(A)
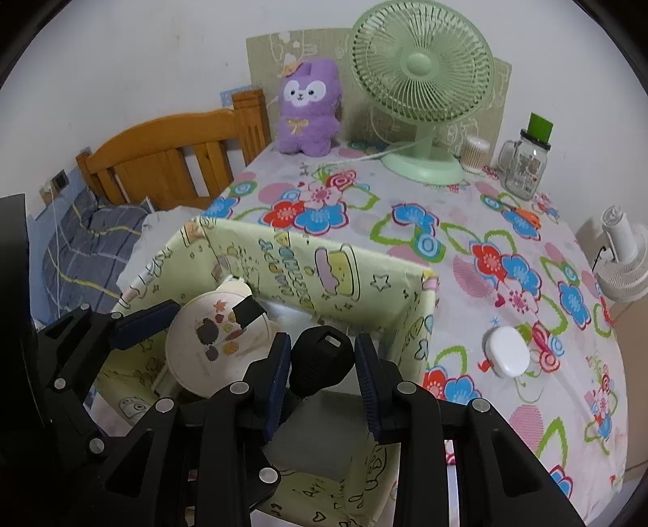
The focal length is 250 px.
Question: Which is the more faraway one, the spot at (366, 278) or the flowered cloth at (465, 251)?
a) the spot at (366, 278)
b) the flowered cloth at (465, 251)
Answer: b

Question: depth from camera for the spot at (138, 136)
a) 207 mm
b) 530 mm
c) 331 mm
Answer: b

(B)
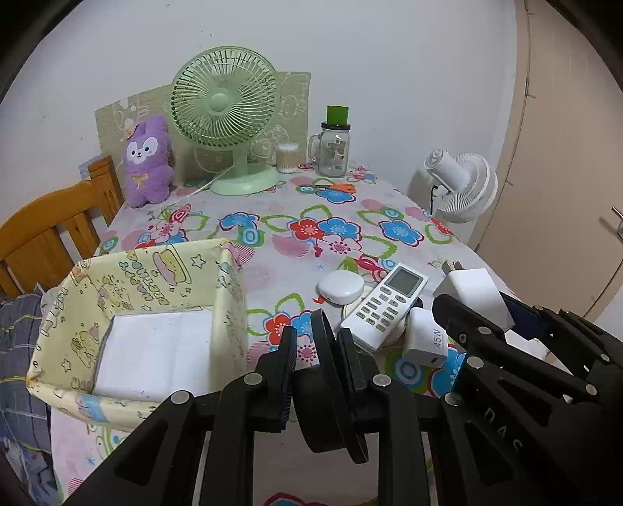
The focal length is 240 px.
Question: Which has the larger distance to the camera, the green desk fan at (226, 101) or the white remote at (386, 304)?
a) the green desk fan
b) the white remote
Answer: a

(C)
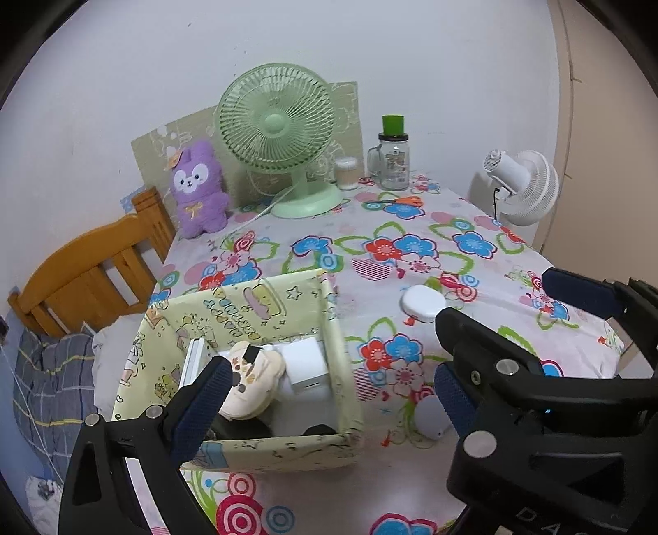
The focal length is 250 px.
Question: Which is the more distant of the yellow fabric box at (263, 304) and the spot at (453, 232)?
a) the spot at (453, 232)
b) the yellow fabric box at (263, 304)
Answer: a

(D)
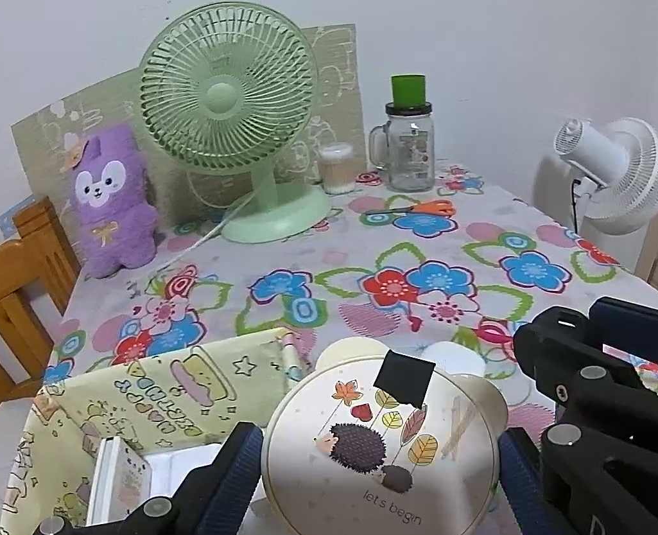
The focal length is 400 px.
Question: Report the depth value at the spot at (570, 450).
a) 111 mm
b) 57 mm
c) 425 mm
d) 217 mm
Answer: b

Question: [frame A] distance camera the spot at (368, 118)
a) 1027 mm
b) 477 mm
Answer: b

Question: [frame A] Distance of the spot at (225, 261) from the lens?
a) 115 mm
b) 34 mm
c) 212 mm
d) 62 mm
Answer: c

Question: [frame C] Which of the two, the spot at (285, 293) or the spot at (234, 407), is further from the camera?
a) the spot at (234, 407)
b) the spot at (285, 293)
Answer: b

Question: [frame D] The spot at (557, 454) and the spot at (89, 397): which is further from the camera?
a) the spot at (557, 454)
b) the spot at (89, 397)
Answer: b

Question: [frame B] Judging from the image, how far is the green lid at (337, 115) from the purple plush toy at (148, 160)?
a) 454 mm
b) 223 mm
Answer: a

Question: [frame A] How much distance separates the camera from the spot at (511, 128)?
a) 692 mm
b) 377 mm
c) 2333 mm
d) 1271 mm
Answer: b

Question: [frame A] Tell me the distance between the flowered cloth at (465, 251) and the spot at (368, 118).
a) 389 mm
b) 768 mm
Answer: a

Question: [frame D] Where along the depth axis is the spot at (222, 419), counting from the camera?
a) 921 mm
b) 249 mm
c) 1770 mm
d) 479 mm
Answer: b

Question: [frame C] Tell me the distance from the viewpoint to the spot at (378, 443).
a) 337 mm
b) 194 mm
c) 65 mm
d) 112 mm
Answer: b

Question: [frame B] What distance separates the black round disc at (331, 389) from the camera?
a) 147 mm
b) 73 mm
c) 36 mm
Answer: b

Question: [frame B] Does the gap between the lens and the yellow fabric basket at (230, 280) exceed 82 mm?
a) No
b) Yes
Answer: b

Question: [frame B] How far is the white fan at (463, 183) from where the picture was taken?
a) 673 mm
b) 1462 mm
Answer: a

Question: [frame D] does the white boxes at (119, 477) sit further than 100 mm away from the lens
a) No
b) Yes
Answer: b

